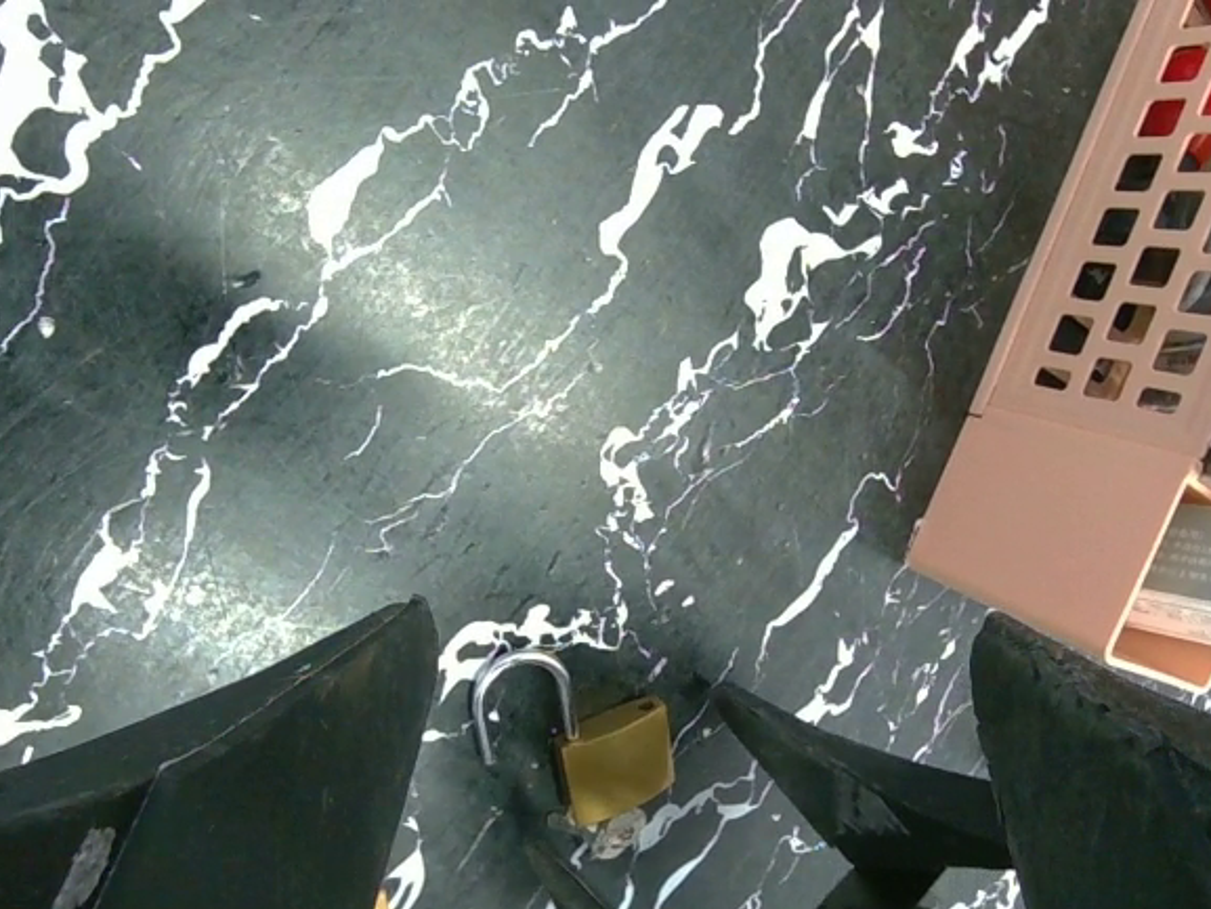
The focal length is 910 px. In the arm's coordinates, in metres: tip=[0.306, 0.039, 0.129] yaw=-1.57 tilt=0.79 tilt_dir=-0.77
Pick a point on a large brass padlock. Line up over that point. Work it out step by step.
Large brass padlock: at (611, 754)
Going straight down, the gripper lands at: (450, 460)
Offset right in the image ≈ 0.038 m
Offset up in the image ≈ -0.099 m
Image right, in the arm's axes = (cos(yaw), sin(yaw)) = (cos(-1.57), sin(-1.57)) = (0.001, -1.000)
Image up, in the arm's axes = (-sin(yaw), cos(yaw)) = (1.000, 0.001)
Move = offset right * image right + offset up * image up = 0.038 * (0.001, -1.000) + (-0.099) * (1.000, 0.001) = (-0.099, -0.038) m
Goal = tip + move = (0.306, 0.039) + (-0.099, -0.038) = (0.207, 0.001) m
Length of the move = sqrt((-0.099)^2 + (-0.038)^2) = 0.106 m
Lined up already (within 0.02 m)? 0.106 >= 0.02, so no
